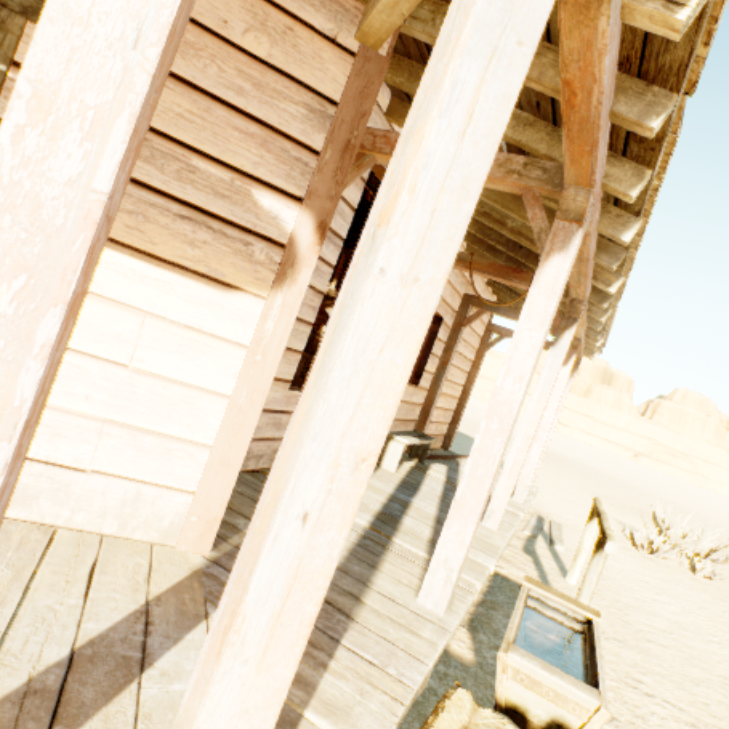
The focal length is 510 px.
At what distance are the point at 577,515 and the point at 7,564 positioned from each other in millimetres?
11416

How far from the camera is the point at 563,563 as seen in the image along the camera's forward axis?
271 inches

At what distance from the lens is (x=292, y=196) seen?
8.67ft

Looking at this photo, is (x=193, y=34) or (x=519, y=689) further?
(x=519, y=689)

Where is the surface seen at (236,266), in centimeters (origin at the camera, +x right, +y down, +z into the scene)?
(-64, -49, 260)

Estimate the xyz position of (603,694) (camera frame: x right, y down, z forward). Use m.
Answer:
(1.26, 1.73, 2.66)

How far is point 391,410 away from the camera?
1.15 metres

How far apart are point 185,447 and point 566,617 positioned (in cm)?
310

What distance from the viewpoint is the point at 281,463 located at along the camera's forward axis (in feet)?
3.92

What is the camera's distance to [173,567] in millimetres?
2514

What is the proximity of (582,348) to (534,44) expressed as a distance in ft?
27.1

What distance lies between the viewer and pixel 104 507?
8.41ft

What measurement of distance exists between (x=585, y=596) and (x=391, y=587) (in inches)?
87.8

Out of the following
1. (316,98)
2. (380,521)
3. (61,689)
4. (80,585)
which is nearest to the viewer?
(61,689)

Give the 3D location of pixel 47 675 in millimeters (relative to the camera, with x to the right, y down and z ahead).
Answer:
(-992, 976, 1648)

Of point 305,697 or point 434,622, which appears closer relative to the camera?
point 305,697

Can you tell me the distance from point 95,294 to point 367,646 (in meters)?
2.08

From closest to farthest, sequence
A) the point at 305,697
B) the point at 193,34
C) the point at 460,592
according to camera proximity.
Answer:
the point at 305,697 < the point at 193,34 < the point at 460,592

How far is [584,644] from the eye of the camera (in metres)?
3.47

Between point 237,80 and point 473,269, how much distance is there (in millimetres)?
3860

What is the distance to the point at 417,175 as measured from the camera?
109cm

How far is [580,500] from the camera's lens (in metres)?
14.0

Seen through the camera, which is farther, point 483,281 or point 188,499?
point 483,281
